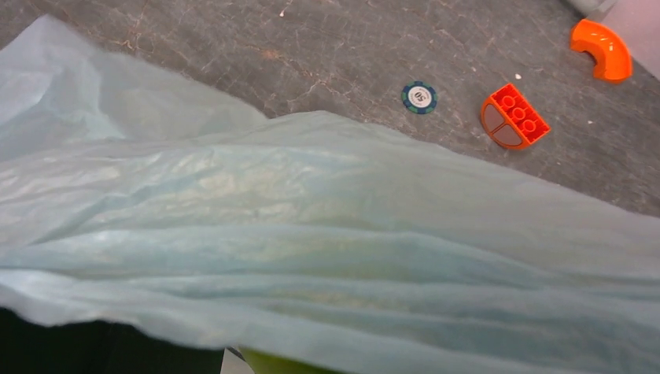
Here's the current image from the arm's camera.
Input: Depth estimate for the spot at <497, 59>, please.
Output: 16.0 inches.
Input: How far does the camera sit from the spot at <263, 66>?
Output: 14.5 inches.
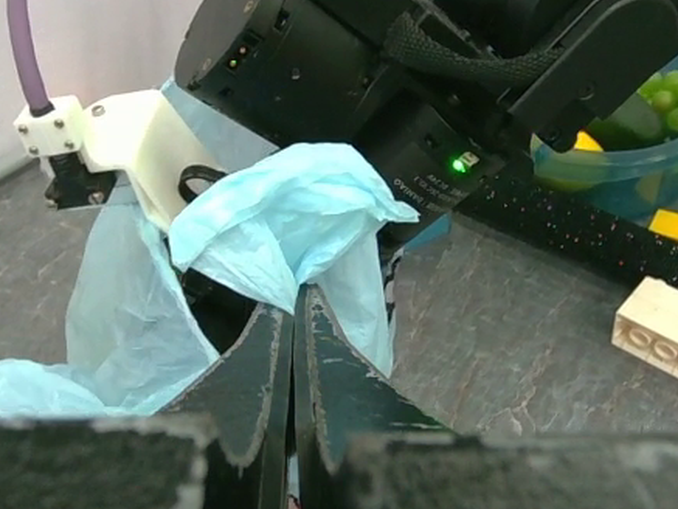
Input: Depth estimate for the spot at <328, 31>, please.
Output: 7.8 inches.
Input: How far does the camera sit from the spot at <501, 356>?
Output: 17.8 inches.
